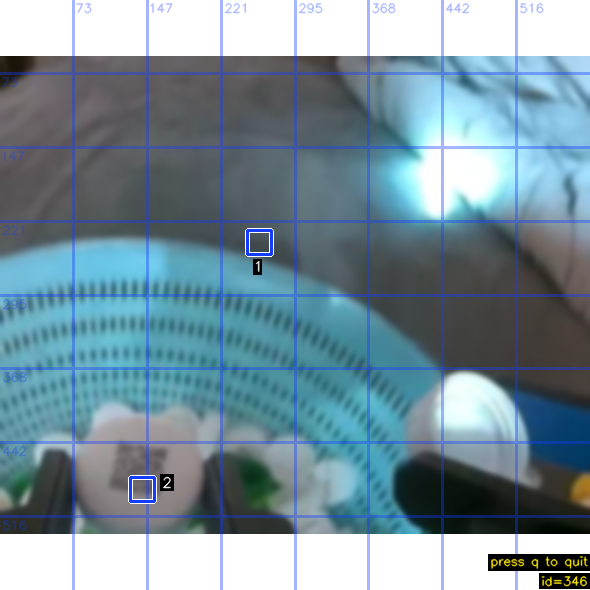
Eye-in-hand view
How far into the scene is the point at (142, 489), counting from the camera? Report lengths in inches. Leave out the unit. 3.9
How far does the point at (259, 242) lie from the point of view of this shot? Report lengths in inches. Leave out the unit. 21.9
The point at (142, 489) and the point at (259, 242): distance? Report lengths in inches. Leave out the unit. 18.4
